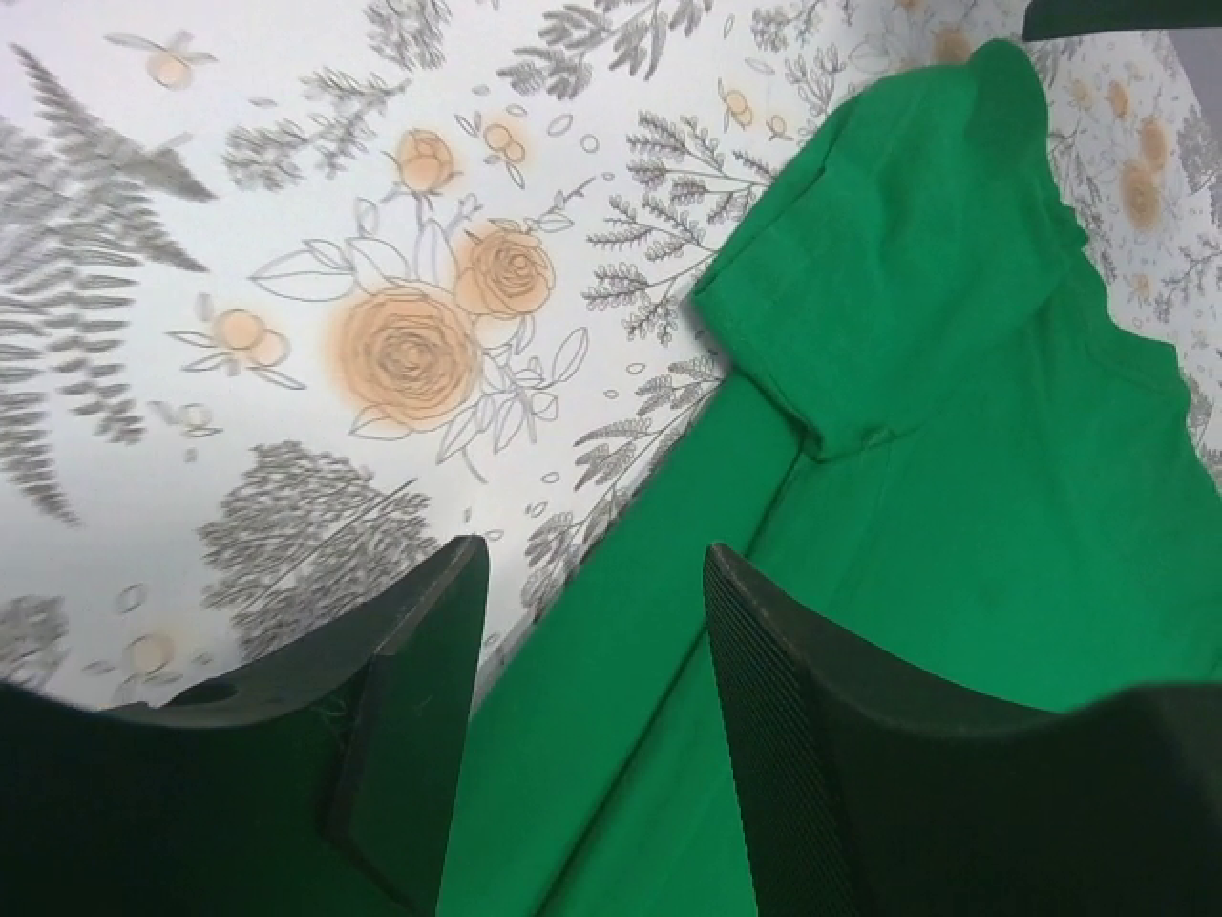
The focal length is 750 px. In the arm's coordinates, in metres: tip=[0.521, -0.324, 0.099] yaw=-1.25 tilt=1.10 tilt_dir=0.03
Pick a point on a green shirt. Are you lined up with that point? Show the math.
Green shirt: pixel (940, 447)
Spot straight below the gripper: (471, 562)
Error right in the picture ≈ 0.194 m
Error up in the picture ≈ 0.047 m
Picture right, in the arm's axes = (cos(yaw), sin(yaw)) = (cos(-1.25), sin(-1.25)) = (0.315, -0.949)
Picture up, in the arm's axes = (-sin(yaw), cos(yaw)) = (0.949, 0.315)
Move = error right * picture right + error up * picture up = 0.194 * (0.315, -0.949) + 0.047 * (0.949, 0.315) = (0.106, -0.169) m
New position = tip + move = (0.521, -0.324) + (0.106, -0.169) = (0.627, -0.493) m
Length of the move = sqrt(0.106^2 + (-0.169)^2) = 0.199 m
Lined up (within 0.02 m)? 0.199 >= 0.02, so no
